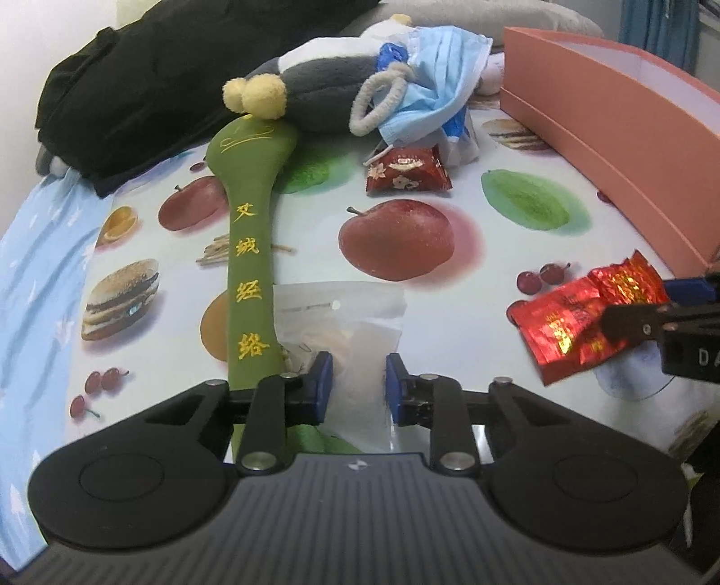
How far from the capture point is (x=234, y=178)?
265mm

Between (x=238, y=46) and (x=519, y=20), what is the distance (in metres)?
0.620

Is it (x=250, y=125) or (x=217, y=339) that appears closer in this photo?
(x=217, y=339)

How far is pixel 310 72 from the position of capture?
27.5 cm

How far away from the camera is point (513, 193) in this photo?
0.267 m

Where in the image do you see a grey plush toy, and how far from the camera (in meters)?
[324,86], 0.276 meters

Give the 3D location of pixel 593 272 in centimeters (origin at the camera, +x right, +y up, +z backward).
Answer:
(15.1, 0.6, -17.9)

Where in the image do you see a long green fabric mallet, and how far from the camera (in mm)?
[250,252], 211 mm

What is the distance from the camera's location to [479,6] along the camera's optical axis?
49.2 cm

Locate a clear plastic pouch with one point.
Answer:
(356, 324)

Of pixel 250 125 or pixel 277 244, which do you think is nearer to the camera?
pixel 277 244

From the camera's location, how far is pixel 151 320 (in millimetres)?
225

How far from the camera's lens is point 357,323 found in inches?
7.20

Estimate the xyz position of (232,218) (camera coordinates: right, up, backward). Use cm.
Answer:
(-9.5, 4.8, -23.8)

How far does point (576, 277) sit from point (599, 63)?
0.654 ft

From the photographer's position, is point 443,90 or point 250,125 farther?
point 250,125

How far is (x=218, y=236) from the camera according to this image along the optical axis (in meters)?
0.279

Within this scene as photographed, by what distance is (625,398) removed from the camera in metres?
0.141

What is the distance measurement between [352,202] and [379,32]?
254 millimetres

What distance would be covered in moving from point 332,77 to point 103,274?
0.985 feet
